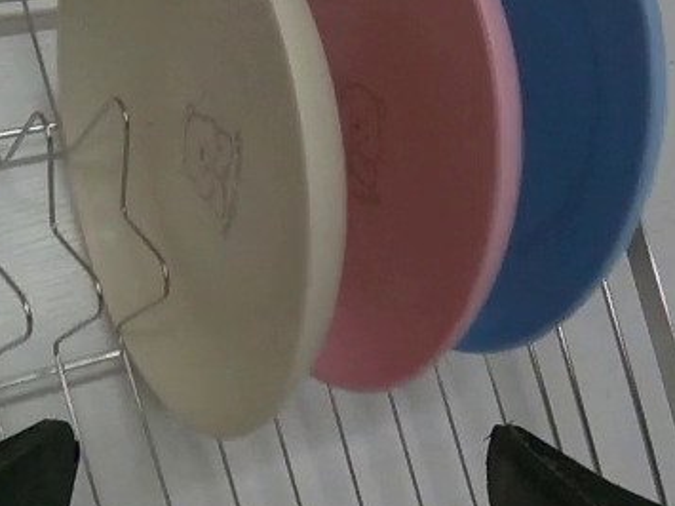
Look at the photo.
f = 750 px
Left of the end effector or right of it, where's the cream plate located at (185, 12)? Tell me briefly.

Easy: left.

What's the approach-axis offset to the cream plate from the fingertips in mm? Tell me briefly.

About 147 millimetres along the axis.

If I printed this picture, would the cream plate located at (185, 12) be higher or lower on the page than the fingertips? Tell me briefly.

The cream plate located at (185, 12) is higher in the picture.

